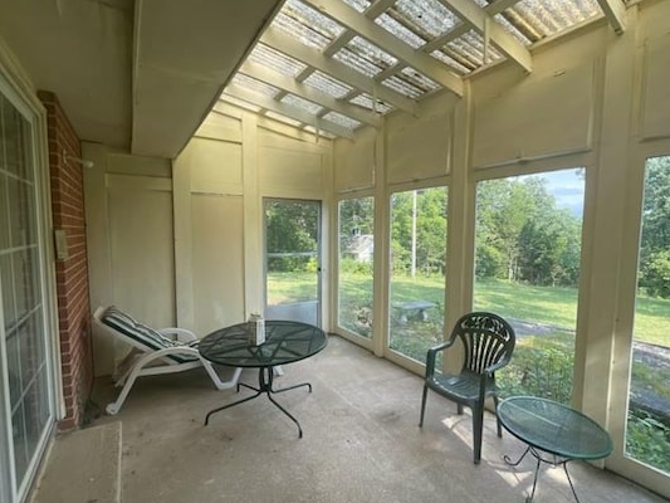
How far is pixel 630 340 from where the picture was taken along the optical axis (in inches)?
77.4

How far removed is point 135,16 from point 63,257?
1.79m

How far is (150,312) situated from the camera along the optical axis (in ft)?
12.9

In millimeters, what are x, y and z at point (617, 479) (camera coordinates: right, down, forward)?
(1687, 1359, 1972)

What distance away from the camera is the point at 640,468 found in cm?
193

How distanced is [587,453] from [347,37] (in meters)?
2.87

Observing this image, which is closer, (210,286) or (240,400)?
(240,400)

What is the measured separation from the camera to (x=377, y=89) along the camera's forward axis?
305 centimetres

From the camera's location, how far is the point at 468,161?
2.88 m

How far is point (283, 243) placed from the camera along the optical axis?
15.0ft

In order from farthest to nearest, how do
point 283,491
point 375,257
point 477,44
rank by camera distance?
point 375,257 > point 477,44 > point 283,491

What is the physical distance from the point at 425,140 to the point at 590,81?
1381mm

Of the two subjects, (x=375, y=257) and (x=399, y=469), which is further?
(x=375, y=257)

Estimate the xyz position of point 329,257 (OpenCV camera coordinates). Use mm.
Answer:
(-58, 81, 4849)

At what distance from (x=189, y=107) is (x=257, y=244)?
2244mm

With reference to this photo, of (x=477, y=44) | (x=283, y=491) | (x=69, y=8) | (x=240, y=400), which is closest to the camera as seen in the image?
(x=69, y=8)

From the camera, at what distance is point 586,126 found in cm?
209

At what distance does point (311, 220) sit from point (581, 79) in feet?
10.8

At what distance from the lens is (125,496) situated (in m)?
1.93

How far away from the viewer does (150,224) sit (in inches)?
153

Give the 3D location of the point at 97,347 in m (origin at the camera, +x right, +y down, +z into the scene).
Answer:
(-2.40, 0.98, 3.67)

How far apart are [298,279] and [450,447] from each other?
2.88m

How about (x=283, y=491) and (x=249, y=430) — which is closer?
(x=283, y=491)
